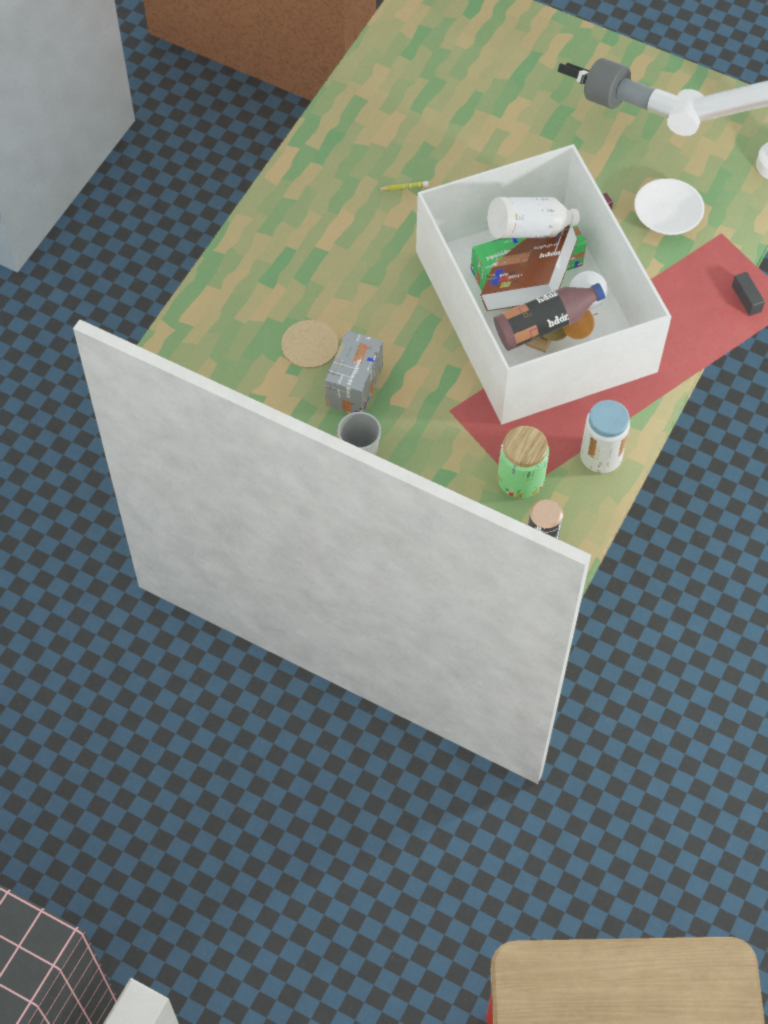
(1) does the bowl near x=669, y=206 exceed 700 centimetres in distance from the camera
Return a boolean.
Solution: False
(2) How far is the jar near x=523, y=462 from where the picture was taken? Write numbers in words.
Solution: Three hundred two centimetres
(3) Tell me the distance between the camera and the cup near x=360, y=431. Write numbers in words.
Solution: Three hundred thirteen centimetres
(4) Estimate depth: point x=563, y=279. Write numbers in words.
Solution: Three hundred thirty-four centimetres
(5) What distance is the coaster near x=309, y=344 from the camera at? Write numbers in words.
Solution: Three hundred twenty-six centimetres
